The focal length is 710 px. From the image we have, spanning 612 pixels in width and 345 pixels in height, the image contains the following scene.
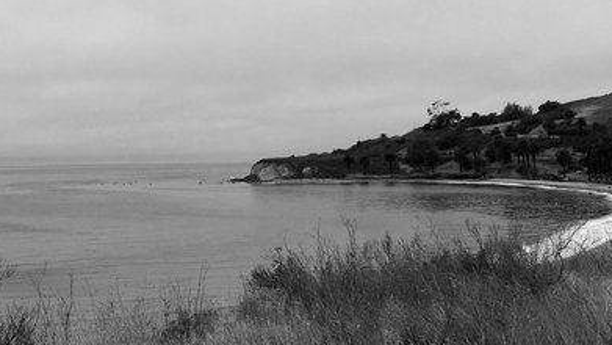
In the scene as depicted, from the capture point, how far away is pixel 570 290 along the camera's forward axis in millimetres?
10711

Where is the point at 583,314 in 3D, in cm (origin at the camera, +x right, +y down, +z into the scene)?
(293, 155, 823)

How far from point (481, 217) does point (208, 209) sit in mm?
28799

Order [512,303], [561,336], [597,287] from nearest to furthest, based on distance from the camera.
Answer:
[561,336] < [512,303] < [597,287]

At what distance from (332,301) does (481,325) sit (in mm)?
3537

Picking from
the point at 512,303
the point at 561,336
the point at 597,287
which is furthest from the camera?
the point at 597,287

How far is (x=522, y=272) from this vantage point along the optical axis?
11.7m

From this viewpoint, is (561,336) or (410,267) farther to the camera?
(410,267)

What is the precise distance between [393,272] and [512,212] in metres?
55.2

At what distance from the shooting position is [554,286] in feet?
38.0

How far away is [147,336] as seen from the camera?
11.2 m

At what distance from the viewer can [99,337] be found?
10.9 metres

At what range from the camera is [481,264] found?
1253 cm

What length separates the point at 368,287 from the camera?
11.4m

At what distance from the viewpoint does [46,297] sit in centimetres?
2001

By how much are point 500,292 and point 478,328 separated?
8.03ft

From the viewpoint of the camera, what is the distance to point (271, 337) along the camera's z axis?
920 cm

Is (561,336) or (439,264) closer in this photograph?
(561,336)

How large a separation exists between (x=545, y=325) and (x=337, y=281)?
15.3ft

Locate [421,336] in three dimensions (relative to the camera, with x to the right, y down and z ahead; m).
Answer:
(1.20, 1.76, 7.84)

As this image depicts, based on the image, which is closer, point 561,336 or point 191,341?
point 561,336

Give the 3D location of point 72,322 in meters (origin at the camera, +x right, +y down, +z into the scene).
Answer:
(-5.24, 3.37, 15.16)

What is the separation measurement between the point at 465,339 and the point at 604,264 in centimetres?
909
